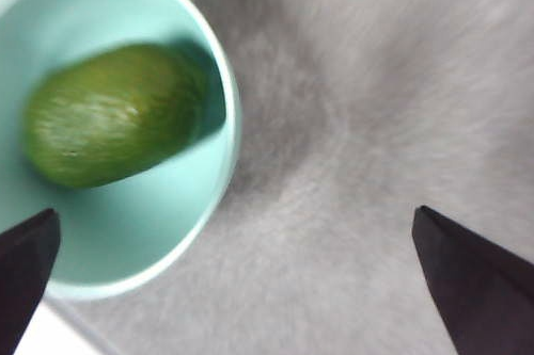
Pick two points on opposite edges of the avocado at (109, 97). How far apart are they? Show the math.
Physical size ≈ 4.9 cm
Opposite edges: (92, 55), (139, 172)
Apparent size = √((139 − 92)² + (172 − 55)²) = 126 px
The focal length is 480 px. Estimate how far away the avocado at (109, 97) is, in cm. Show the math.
Depth = focal length × physical size ÷ apparent size = 480 × 4.9 ÷ 126 = 18.7 cm
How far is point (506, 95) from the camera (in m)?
0.182
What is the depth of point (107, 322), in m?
0.226
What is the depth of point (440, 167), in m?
0.187
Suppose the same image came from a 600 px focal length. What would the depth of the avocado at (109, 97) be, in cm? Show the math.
Depth = focal length × physical size ÷ apparent size = 600 × 4.9 ÷ 126 = 23.3 cm
